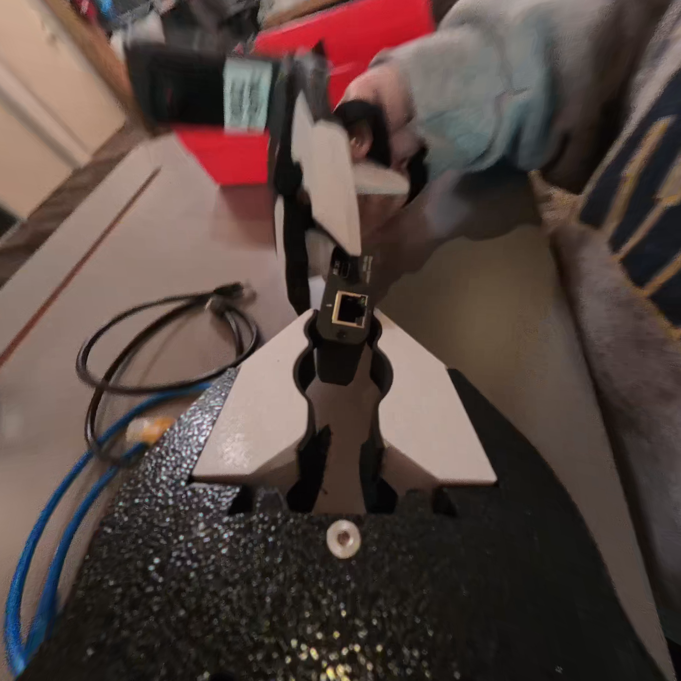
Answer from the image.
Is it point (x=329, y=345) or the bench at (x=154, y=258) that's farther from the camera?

the bench at (x=154, y=258)

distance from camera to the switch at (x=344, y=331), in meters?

around 0.115 m

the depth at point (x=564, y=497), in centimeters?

around 5.9 cm

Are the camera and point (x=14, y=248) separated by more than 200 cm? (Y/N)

Y

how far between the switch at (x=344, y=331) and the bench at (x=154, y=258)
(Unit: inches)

around 14.7 in

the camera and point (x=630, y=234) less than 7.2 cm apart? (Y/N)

N

